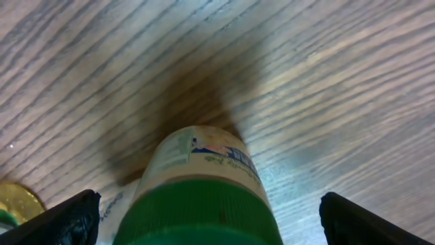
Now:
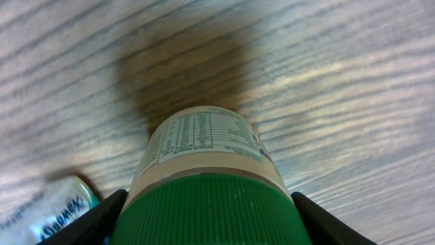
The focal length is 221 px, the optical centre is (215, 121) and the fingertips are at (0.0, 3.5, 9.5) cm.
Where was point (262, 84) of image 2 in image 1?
[296, 63]
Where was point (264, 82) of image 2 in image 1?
[297, 61]
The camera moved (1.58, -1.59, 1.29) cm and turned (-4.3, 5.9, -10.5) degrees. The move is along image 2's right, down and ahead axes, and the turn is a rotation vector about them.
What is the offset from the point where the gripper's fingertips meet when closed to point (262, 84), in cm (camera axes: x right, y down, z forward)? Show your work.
Match in image 1: (296, 63)
Lens distortion: small
Without the rotation = (296, 63) rotated by (4.3, -5.9, 10.5) degrees = (283, 61)
Disparity in y = 61 − 84 = -23 px
Pixels from centre = 61 − 121 = -60 px
Depth = (focal length × move down − pixels from centre × move ahead) / disparity = (221 × (-1.59) − (-60) × 1.29) / (-23) = (-351.39 − (-77.4)) / (-23) = -273.99 / (-23) = 11.9 cm
Right of the camera = (x − centre x) × depth / focal length = (262 − 215) × 11.9 / 221 = 2.5 cm
Down from the camera = (y − centre y) × depth / focal length = (84 − 121) × 11.9 / 221 = -2.0 cm
From the fingertips = (right, down, depth) − fingertips = (2.5, -2.0, 11.9) − (0.0, 3.5, 9.5) = (2.5, -5.5, 2.4) cm
Between the fingers? no
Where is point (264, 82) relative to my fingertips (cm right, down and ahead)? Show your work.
Match in image 1: (297, 61)
Lens distortion: small
Without the rotation = (297, 61) rotated by (4.3, -5.9, 10.5) degrees = (284, 59)
Disparity in y = 59 − 82 = -23 px
Pixels from centre = 59 − 121 = -62 px
Depth = (focal length × move down − pixels from centre × move ahead) / disparity = (221 × (-1.59) − (-62) × 1.29) / (-23) = (-351.39 − (-79.98)) / (-23) = -271.41 / (-23) = 11.8 cm
Right of the camera = (x − centre x) × depth / focal length = (264 − 215) × 11.8 / 221 = 2.6 cm
Down from the camera = (y − centre y) × depth / focal length = (82 − 121) × 11.8 / 221 = -2.1 cm
From the fingertips = (right, down, depth) − fingertips = (2.6, -2.1, 11.8) − (0.0, 3.5, 9.5) = (2.6, -5.6, 2.3) cm
Between the fingers? no
